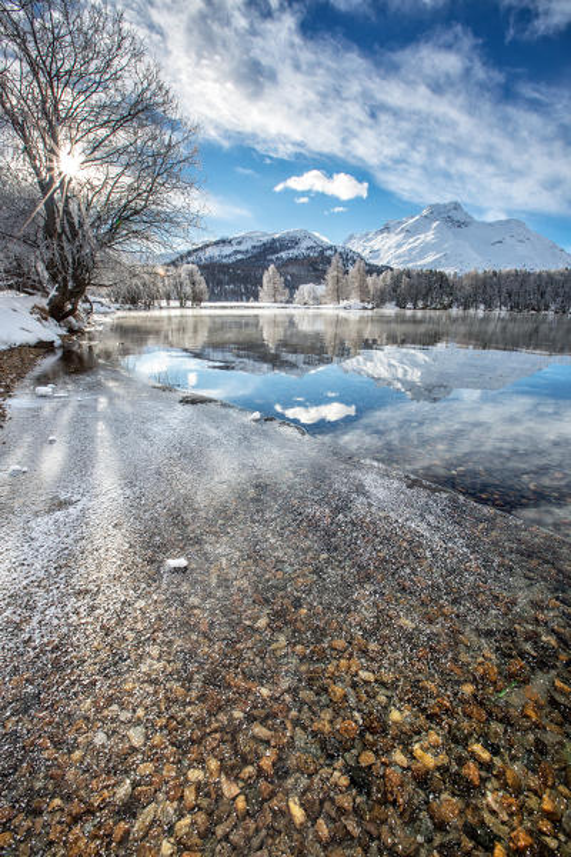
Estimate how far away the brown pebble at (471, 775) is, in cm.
219.9
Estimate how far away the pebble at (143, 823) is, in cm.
191.7
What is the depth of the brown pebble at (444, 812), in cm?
202.8
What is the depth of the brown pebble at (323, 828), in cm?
192.6
